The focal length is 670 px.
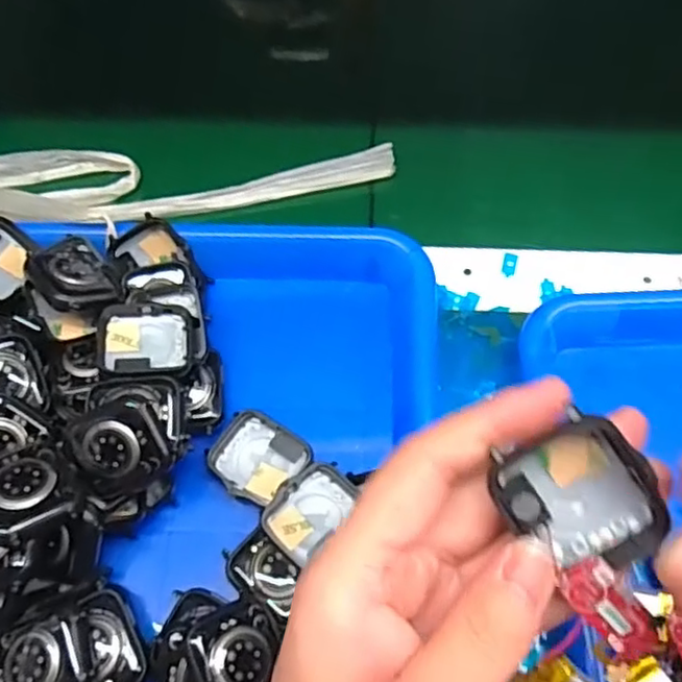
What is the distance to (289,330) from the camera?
0.367 m

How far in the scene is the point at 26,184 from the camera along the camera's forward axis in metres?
0.414

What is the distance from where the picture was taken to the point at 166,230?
0.349 meters

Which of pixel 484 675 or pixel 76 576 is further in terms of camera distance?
pixel 76 576

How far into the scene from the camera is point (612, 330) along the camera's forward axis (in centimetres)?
34.0

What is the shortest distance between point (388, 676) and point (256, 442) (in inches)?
6.60

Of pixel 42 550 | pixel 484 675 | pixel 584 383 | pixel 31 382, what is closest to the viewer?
pixel 484 675

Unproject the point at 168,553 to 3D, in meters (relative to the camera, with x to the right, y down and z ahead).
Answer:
(-0.079, 0.097, 0.307)

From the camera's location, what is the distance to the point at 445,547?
0.633 ft

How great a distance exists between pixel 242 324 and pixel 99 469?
0.367ft

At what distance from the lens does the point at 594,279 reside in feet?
1.225

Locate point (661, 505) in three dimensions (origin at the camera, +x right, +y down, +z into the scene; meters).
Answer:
(0.085, 0.044, 0.178)

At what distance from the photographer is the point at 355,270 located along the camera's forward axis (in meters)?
0.364

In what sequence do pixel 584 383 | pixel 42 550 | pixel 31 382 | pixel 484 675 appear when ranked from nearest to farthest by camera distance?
pixel 484 675 → pixel 42 550 → pixel 31 382 → pixel 584 383

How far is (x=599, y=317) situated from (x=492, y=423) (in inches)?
7.09

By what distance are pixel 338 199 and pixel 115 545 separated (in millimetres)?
230

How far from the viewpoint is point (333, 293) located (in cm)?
36.7

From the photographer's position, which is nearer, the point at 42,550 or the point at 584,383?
the point at 42,550

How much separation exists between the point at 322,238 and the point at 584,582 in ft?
0.755

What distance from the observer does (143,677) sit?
0.887ft

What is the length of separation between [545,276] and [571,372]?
0.059 m

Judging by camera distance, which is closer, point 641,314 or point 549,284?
point 641,314

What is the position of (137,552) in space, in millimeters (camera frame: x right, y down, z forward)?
(-93, 96, 307)
